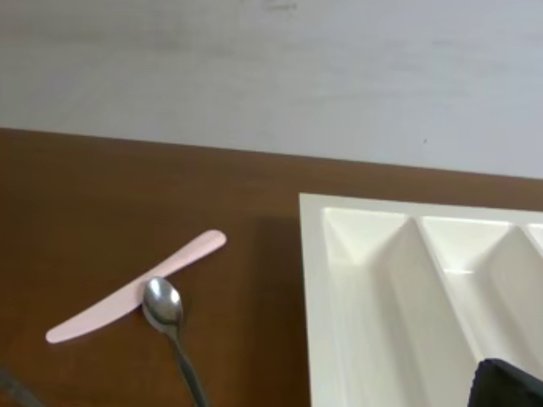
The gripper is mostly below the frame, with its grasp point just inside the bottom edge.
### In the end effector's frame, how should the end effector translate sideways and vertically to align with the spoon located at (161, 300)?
48 millimetres to the left, 137 millimetres down

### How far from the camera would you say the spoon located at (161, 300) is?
349 millimetres

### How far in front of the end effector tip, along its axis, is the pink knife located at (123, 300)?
234 millimetres

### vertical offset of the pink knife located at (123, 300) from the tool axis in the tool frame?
151 millimetres down

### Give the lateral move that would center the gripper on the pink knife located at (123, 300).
79 millimetres to the left

